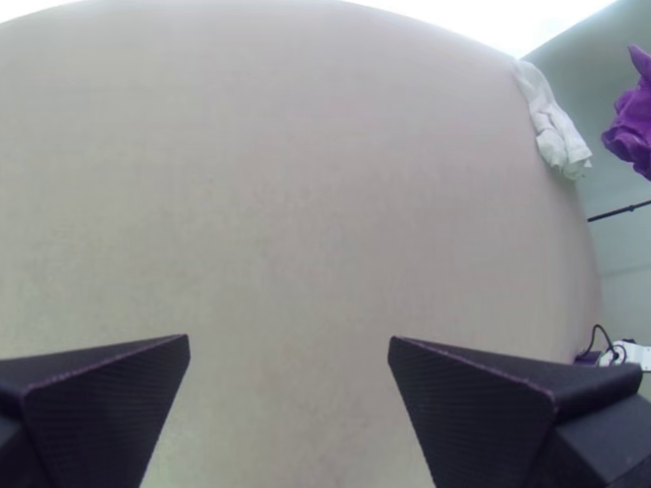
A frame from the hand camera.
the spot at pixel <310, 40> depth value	0.343 m
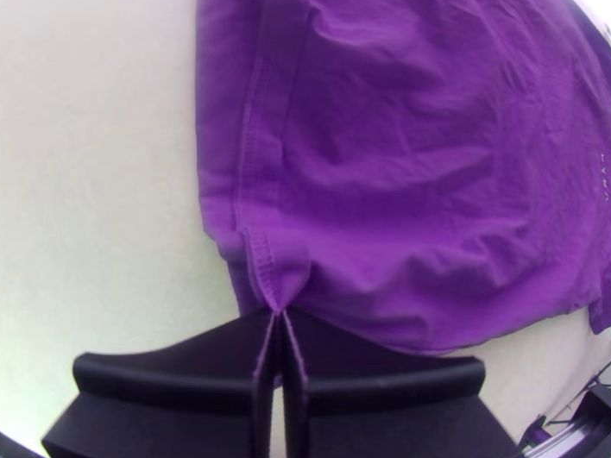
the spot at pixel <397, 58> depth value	0.143 m
